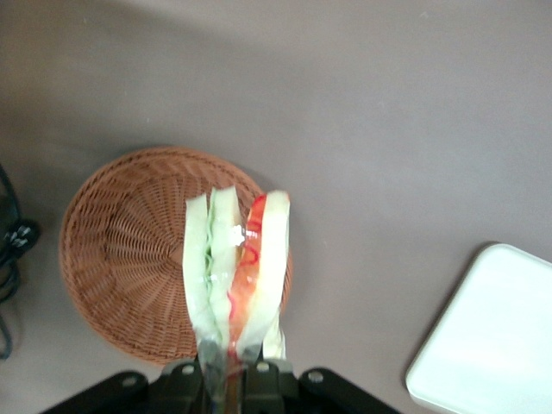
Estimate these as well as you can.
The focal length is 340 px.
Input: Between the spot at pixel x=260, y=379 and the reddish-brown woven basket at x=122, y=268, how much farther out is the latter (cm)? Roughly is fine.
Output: Roughly 35cm
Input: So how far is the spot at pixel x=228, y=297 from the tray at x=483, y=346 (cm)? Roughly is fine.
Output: Roughly 50cm
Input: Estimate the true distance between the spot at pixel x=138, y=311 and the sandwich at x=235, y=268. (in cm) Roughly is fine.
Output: Roughly 39cm
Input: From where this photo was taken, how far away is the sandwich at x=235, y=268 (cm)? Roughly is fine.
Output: Roughly 14cm
